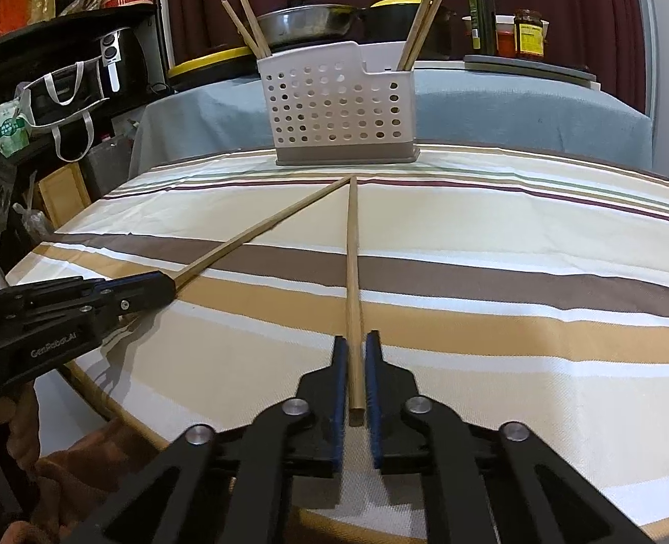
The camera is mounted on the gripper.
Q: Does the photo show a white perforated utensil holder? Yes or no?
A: Yes.
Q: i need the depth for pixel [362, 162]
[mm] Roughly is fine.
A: Approx. 351mm.
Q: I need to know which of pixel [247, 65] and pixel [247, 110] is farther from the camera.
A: Pixel [247, 65].
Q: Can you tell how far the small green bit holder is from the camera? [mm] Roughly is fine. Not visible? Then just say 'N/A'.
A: N/A
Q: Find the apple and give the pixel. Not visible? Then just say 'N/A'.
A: N/A
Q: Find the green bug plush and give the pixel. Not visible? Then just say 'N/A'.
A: N/A
